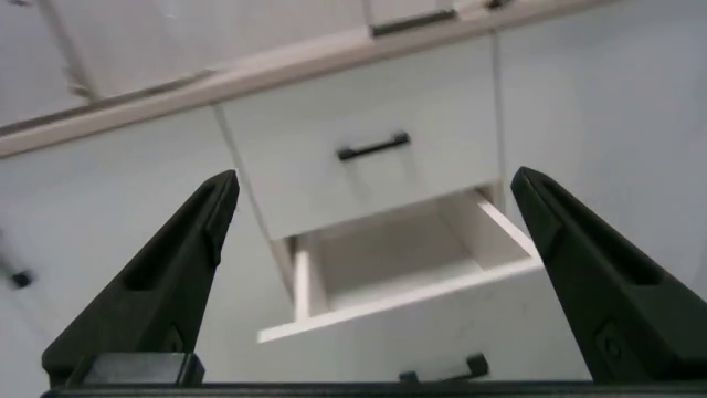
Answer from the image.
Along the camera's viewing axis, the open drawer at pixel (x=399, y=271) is 70cm out.
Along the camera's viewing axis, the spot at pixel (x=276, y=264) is 58cm out.
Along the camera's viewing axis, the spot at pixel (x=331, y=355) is 39cm out.
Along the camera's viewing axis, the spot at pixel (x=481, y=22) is 46cm out.
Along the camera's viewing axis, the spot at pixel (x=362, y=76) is 48cm out.
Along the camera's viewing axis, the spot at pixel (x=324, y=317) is 39cm out.
